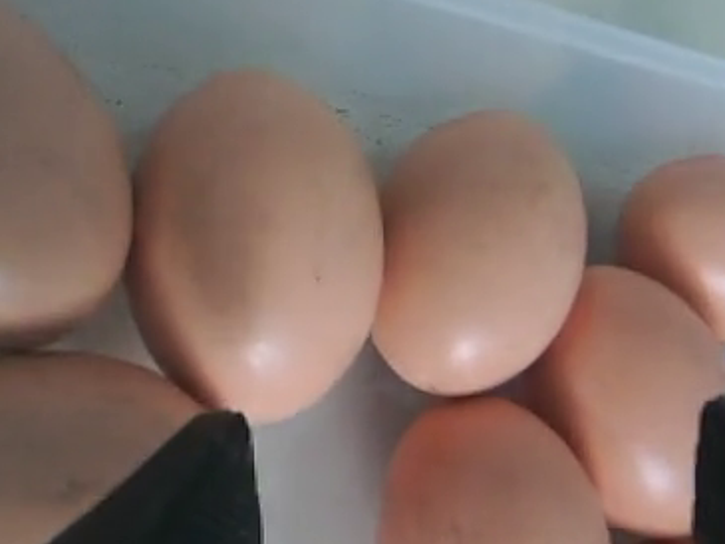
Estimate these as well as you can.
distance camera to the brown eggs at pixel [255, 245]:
5.9 inches
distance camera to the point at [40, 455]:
5.2 inches
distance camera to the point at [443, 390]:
7.0 inches
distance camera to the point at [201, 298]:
5.9 inches
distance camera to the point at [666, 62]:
10.0 inches
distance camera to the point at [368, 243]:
6.3 inches
